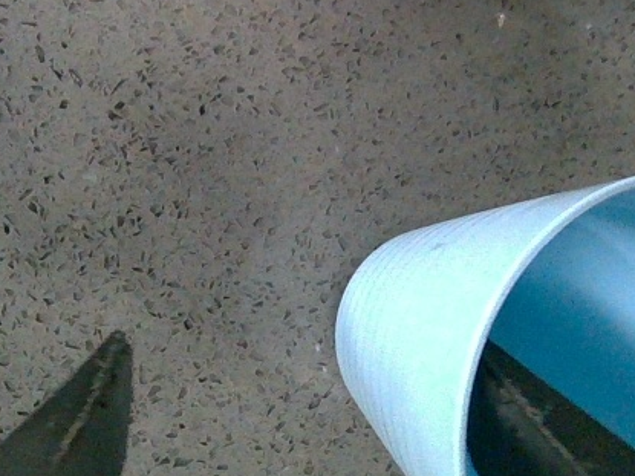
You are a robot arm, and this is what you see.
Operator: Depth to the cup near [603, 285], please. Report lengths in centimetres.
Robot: The range from the camera to the cup near [603, 285] is 13.4 centimetres.
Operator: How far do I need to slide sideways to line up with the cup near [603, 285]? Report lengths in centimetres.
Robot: Centering the tool tip on the cup near [603, 285] calls for a sideways translation of 7.2 centimetres to the right.
